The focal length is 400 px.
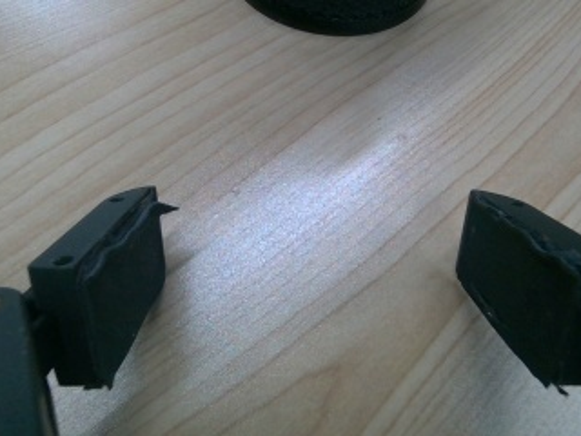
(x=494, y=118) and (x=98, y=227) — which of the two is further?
(x=494, y=118)

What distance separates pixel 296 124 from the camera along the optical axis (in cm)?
12.8

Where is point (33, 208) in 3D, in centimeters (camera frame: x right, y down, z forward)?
(-7.3, -0.3, 11.0)

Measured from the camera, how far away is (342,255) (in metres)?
0.110

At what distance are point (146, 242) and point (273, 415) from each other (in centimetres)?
5.0

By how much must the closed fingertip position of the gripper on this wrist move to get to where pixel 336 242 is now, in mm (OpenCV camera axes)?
(4, 5, 0)

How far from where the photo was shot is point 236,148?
0.403 feet

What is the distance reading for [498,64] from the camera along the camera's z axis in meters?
0.147

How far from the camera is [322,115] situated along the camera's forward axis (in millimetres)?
131

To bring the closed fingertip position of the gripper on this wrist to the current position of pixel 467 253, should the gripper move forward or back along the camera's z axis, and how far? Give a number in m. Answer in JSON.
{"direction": "back", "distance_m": 0.022}

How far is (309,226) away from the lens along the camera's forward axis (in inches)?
4.46

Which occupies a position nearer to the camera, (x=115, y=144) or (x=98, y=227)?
(x=98, y=227)

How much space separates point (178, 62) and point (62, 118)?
4.2cm

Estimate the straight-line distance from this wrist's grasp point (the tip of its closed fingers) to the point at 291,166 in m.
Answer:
0.022

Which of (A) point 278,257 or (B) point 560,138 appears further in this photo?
(B) point 560,138

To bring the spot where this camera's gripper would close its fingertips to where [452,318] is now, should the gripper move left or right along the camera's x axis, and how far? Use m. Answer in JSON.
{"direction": "right", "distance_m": 0.034}

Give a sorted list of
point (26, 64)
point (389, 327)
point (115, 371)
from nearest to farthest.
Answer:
point (115, 371) → point (389, 327) → point (26, 64)

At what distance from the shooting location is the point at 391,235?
0.373ft

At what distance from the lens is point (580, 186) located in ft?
0.411

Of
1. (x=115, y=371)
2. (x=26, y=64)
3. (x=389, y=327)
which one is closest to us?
(x=115, y=371)

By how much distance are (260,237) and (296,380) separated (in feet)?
0.127

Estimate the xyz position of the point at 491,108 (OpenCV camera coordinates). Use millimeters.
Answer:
(70, -38, 137)

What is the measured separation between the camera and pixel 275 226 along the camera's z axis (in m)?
0.113

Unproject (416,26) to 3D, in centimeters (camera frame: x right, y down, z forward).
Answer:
(4.9, -7.4, 15.2)

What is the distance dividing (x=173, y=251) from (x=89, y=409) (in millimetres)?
42

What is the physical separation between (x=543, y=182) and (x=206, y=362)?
0.377 feet

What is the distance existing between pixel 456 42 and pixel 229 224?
0.112 metres
